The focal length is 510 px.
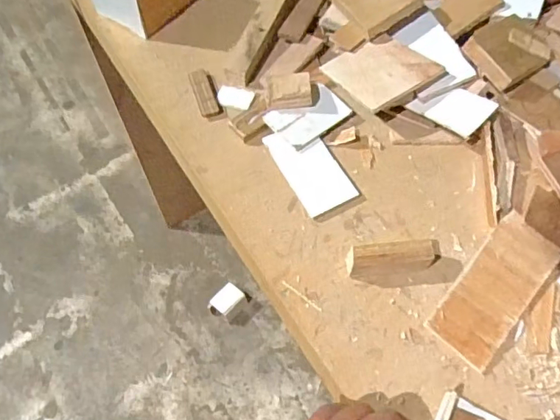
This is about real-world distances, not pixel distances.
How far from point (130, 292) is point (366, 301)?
1.001 metres

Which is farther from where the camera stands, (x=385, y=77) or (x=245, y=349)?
(x=245, y=349)

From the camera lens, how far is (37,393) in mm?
1188

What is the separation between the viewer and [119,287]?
1.315 meters

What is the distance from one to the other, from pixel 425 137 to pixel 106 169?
3.841 feet

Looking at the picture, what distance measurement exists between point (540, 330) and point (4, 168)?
4.923ft

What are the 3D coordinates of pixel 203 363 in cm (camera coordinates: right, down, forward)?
(-18.5, 36.8, 121.3)

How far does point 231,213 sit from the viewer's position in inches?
18.45

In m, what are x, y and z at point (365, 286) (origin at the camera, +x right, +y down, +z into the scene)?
(0.072, 0.065, 0.435)

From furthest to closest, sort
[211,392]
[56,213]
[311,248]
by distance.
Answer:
[56,213] > [211,392] > [311,248]

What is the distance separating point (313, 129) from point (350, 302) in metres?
0.173

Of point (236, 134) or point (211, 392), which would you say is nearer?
point (236, 134)

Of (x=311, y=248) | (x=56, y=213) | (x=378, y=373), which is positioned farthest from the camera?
(x=56, y=213)

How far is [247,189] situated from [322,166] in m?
0.075

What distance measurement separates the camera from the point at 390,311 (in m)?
0.424

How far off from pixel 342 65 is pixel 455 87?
0.114 meters

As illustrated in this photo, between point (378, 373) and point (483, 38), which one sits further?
point (483, 38)

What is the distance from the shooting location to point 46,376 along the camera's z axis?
1204 mm

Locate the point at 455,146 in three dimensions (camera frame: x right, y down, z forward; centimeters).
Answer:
(17.1, -6.2, 50.5)

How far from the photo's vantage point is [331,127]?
1.667 ft

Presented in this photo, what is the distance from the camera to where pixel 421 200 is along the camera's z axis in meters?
0.475

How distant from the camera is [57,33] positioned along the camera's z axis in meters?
1.723

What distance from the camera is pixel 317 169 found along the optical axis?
489 millimetres
